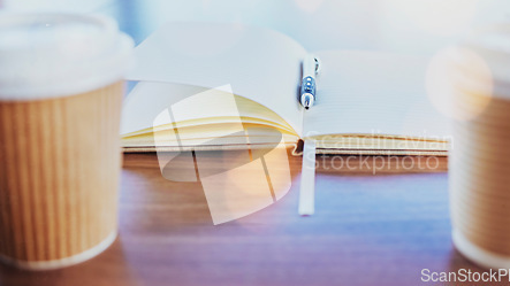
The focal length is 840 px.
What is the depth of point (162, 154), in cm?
61.7
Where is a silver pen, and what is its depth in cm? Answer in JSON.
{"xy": [309, 80], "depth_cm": 68.7}
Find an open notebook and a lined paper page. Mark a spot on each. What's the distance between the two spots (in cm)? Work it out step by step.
Open notebook: at (266, 95), depth ≈ 63.3 cm
Lined paper page: at (373, 97), depth ≈ 67.6 cm
Difference across the image ≈ 8.6 cm
Depth difference = 67.6 - 63.3 = 4.3 cm
Straight-line distance = √(difference across the image² + depth difference²) = √(8.6² + 4.3²) = 9.6 cm
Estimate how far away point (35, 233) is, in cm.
48.9
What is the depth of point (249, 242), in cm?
52.2
